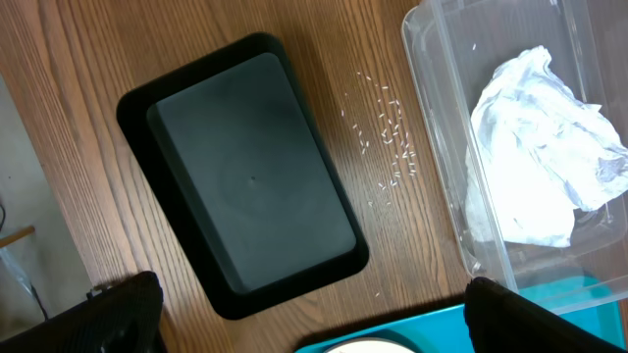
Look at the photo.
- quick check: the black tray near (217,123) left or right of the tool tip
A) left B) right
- A
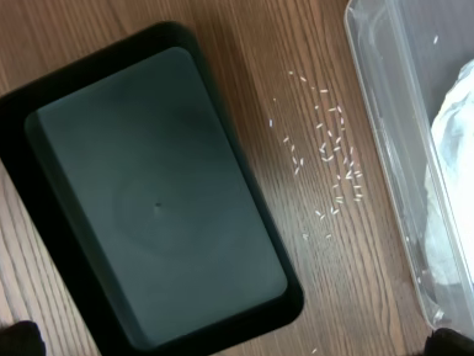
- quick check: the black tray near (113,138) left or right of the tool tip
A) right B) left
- B
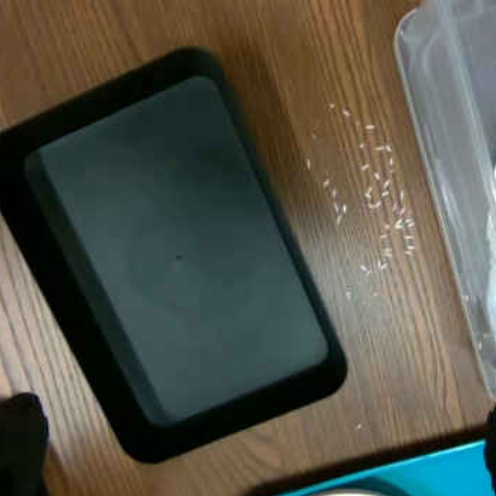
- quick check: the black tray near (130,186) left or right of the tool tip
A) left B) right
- A
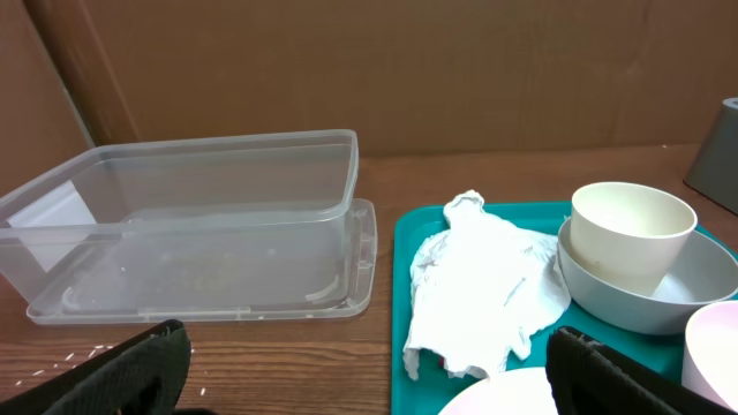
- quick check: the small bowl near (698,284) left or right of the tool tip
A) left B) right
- B
